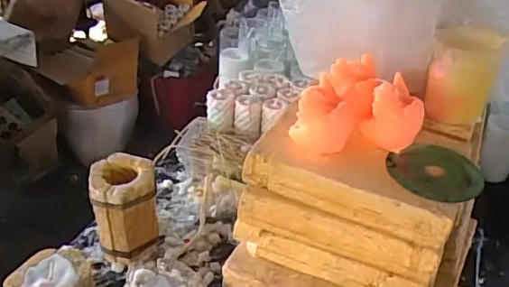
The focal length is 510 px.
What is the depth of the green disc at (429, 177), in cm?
51.9
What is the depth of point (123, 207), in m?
0.724
